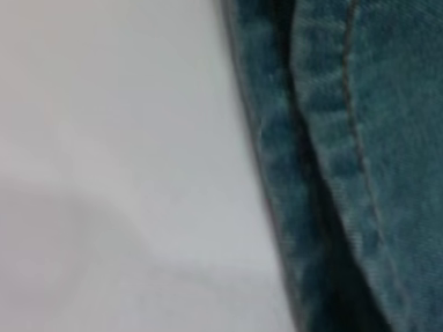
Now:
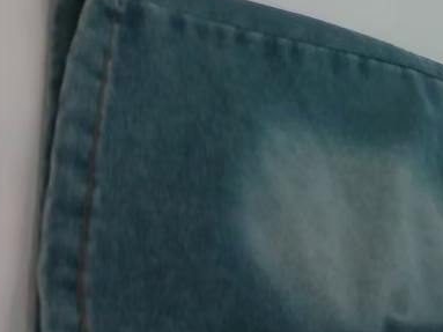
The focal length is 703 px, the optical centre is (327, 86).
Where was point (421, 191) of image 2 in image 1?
out of view
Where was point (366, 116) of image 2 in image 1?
out of view
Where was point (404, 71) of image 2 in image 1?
out of view
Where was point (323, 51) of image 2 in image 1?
out of view
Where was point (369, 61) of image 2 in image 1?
out of view
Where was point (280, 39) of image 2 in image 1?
out of view
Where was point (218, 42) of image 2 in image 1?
out of view
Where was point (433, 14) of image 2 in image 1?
out of view
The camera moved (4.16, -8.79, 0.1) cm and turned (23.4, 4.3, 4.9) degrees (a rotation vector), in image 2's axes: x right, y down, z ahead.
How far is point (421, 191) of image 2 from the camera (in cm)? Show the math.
Same point in image 1: out of view, so can't triangulate
Depth: about 36.9 cm
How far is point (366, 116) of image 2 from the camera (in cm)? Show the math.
Same point in image 1: out of view, so can't triangulate
Depth: about 36.3 cm
